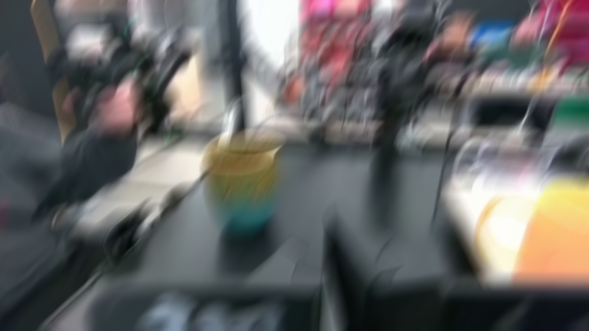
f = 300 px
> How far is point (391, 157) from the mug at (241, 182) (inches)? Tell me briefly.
They're about 16 inches apart.
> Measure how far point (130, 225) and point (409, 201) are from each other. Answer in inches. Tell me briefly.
About 16 inches, straight-line.
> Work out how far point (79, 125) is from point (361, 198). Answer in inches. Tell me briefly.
Close to 98 inches.
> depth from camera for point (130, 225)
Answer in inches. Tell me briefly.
It's 15 inches away.
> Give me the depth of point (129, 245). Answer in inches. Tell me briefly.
Approximately 14 inches.
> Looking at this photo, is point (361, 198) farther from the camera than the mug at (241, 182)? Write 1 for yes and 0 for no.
1
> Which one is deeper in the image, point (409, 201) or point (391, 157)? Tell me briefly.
Point (391, 157), it's more distant.
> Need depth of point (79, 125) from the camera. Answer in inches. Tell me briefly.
Somewhere near 88 inches.
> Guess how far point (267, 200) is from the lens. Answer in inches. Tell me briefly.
It's 15 inches away.
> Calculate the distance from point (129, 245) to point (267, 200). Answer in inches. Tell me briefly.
Looks like 7 inches.
